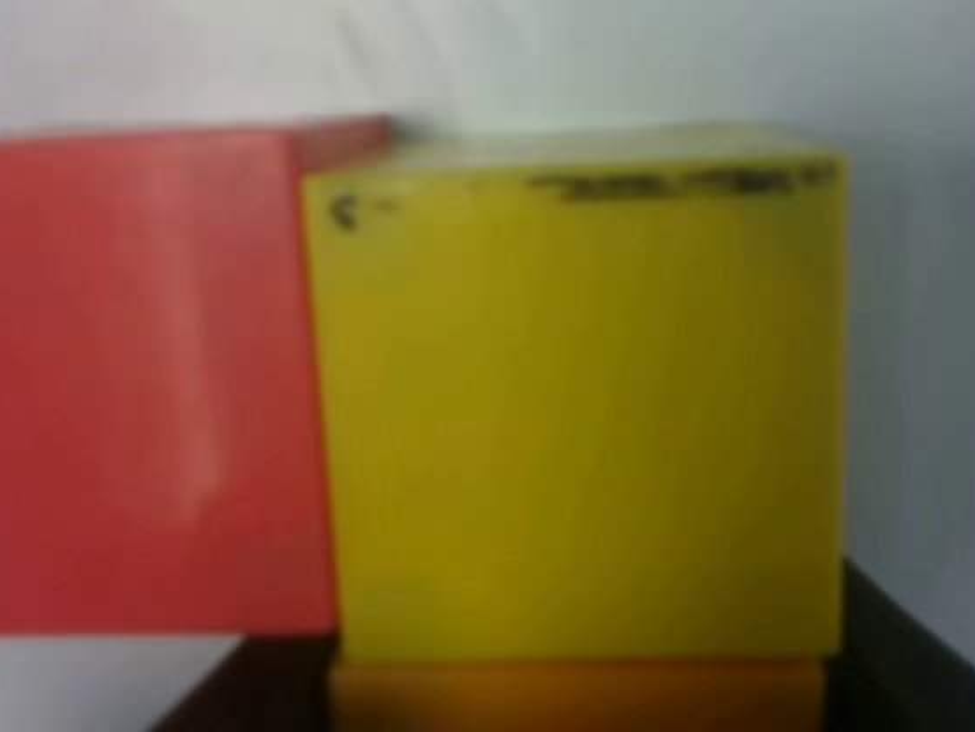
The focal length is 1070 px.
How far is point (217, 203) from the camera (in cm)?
7.6
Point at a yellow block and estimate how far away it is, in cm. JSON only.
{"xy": [582, 336], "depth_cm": 7.6}
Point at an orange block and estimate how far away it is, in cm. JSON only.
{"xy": [681, 695], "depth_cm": 8.3}
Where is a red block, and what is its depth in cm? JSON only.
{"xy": [140, 492], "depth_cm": 8.1}
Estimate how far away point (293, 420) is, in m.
0.08
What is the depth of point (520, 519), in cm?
7.9
